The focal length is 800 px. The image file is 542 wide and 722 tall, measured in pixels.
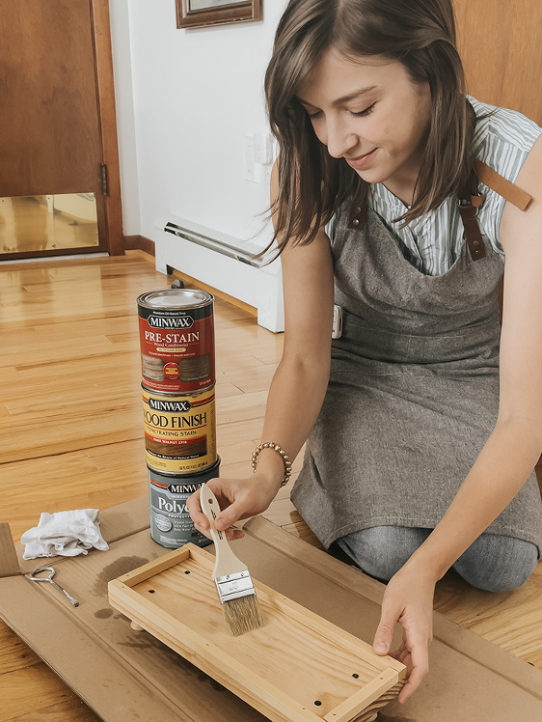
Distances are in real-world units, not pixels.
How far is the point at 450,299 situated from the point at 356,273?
0.14 meters

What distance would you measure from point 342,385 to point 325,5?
0.58m

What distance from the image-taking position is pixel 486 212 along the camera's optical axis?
1016mm

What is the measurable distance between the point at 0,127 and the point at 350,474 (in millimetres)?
2244

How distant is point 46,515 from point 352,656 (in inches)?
22.1

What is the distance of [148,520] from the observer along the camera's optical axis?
3.93 ft

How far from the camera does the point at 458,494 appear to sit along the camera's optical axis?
0.85 metres

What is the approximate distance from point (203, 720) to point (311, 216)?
611mm

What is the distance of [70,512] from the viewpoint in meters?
1.17

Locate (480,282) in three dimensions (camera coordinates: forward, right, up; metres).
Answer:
(1.11, 0.29, 0.11)

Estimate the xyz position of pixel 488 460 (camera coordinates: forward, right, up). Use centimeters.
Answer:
(86, 23, -11)

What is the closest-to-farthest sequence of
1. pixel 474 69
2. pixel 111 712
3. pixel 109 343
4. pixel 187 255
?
pixel 111 712 → pixel 474 69 → pixel 109 343 → pixel 187 255

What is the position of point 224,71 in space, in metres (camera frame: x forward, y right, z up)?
(2.40, -0.14, 0.85)

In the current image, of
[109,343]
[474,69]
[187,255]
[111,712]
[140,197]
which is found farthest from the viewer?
[140,197]

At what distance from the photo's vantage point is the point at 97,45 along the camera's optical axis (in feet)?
9.63

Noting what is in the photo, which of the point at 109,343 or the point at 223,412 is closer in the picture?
the point at 223,412

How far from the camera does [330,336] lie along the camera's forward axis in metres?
1.18

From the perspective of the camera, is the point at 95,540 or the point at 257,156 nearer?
the point at 95,540

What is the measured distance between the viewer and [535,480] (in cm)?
115

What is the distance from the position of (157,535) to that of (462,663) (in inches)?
17.9

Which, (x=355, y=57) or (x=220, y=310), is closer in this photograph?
(x=355, y=57)

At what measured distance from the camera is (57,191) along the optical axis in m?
3.01

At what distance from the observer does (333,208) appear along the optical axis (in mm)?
1092
